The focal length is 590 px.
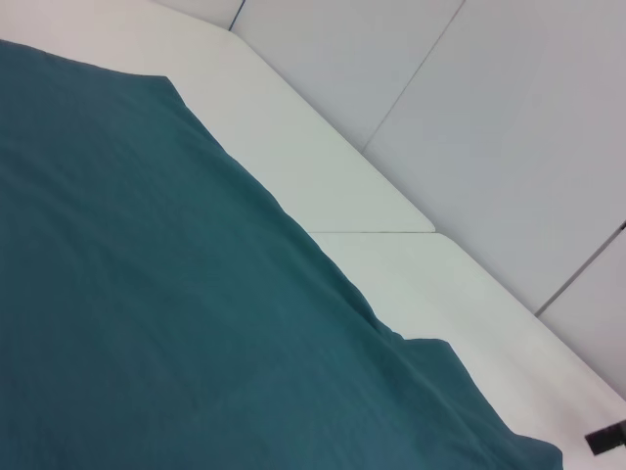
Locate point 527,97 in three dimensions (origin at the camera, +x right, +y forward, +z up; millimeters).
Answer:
(307, 832, 196)

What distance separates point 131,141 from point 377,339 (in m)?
0.30

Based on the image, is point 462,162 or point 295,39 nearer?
point 462,162

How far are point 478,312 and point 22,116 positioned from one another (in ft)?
1.77

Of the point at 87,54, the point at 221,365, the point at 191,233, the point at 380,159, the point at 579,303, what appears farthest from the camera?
the point at 380,159

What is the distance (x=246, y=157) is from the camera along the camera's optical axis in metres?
0.71

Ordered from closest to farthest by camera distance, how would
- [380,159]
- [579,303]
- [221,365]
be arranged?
[221,365] < [579,303] < [380,159]

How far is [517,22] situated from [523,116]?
12.9 cm

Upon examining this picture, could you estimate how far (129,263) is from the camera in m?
0.43

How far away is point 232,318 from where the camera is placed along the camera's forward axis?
1.462ft

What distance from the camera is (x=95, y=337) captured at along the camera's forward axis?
359 mm

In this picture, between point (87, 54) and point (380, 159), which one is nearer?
point (87, 54)

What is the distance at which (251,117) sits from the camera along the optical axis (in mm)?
833

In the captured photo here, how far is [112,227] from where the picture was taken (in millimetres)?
455

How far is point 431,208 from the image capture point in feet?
3.08

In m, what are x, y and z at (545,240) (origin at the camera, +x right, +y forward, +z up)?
(0.330, 0.829, -0.002)

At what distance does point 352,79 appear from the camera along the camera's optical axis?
3.314 ft

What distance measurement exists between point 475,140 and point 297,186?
313 mm

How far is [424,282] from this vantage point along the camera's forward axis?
0.71m

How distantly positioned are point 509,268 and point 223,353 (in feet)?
1.88

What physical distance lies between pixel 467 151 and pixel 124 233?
59.2 cm

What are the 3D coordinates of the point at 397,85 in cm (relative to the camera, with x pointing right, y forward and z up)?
(14.6, 95.9, 24.6)
